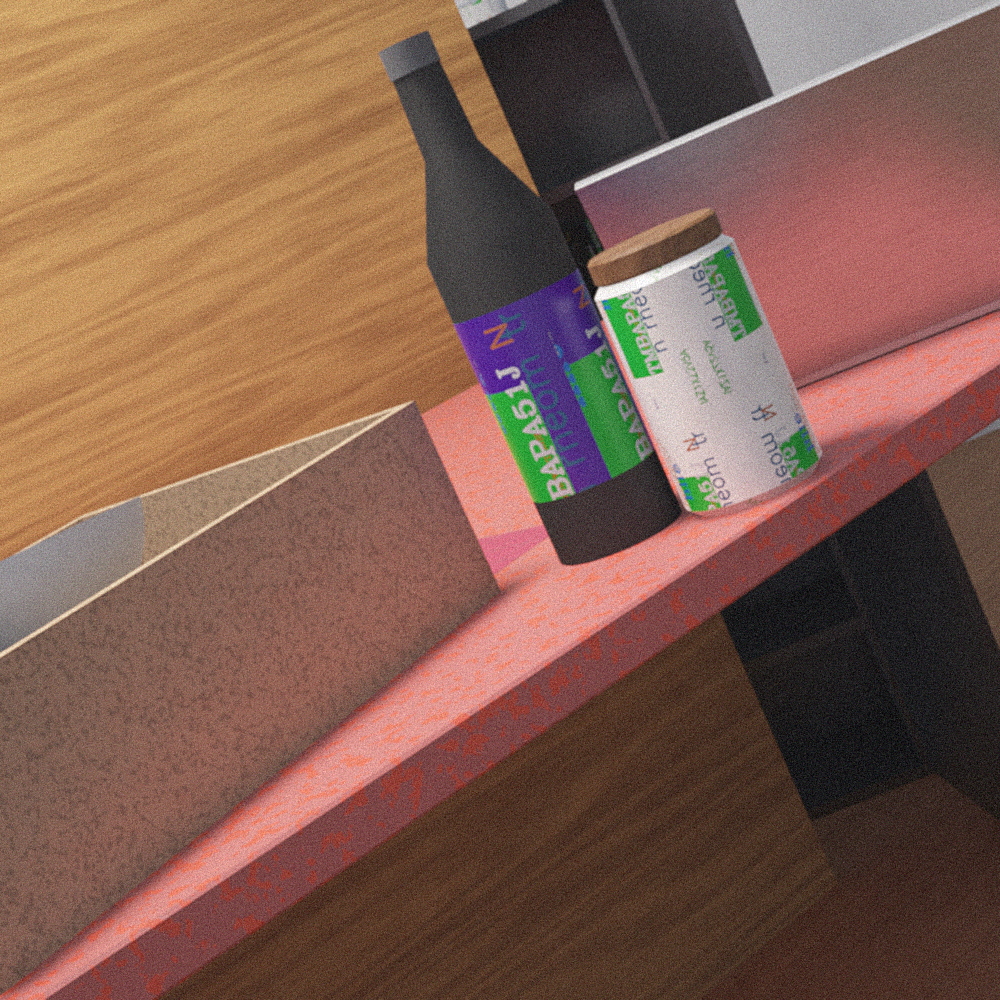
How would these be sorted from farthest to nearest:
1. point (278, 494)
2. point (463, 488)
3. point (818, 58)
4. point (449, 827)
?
point (818, 58) → point (449, 827) → point (463, 488) → point (278, 494)

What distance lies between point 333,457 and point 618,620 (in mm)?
182

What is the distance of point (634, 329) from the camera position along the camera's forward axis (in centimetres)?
102.0

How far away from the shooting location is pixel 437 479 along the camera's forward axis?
1.075 metres

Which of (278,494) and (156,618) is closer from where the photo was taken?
(156,618)

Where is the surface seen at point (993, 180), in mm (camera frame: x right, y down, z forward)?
(307, -199, 1196)

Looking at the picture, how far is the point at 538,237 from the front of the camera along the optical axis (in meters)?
1.038

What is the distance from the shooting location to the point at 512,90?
2533 mm

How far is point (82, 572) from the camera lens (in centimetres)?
96.5

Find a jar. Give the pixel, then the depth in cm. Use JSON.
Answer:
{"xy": [705, 365], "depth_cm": 101.2}

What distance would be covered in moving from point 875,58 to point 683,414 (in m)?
0.285

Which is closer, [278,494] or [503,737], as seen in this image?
[503,737]

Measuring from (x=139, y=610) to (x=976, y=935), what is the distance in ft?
4.532

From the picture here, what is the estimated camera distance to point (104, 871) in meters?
0.844

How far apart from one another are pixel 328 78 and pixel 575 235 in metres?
0.556

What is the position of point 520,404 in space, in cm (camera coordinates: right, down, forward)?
(1.1, -5.2, 105.2)

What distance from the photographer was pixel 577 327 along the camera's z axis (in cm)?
104.7

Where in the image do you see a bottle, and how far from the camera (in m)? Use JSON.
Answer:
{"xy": [530, 330], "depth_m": 1.038}

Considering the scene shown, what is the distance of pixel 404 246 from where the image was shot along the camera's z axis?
6.657 ft
